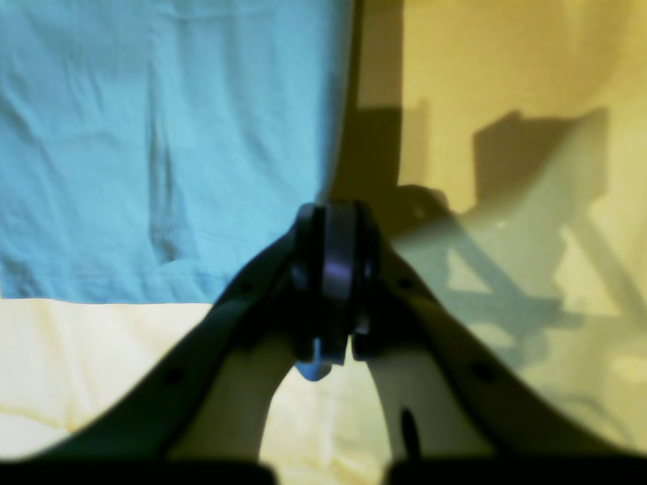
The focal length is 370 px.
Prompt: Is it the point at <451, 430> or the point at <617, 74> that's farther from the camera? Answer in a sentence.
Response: That would be the point at <617, 74>.

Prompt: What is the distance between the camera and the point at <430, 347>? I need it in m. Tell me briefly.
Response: About 0.068 meters from the camera.

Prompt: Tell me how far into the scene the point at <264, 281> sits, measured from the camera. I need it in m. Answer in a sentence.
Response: The depth is 0.089 meters.

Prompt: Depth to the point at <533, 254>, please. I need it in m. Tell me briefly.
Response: Maybe 0.158 meters.

